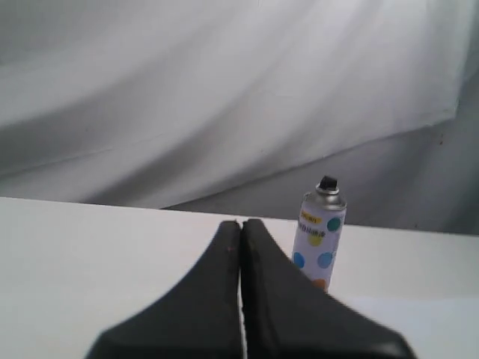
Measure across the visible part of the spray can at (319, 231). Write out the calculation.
Physical size ~ 5.8 cm
Endpoints: (296, 226), (339, 237)
Size in the image = sqrt((339 - 296)**2 + (237 - 226)**2) = 44 px
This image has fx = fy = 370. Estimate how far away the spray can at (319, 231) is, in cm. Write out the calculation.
Depth = focal length * physical size / size in the image = 370 * 5.8 / 44 = 48.8 cm
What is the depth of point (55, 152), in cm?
90.8
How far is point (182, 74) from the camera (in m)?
0.895
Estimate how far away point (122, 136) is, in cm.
91.3
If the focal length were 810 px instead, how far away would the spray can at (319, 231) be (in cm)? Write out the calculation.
Depth = focal length * physical size / size in the image = 810 * 5.8 / 44 = 106.8 cm
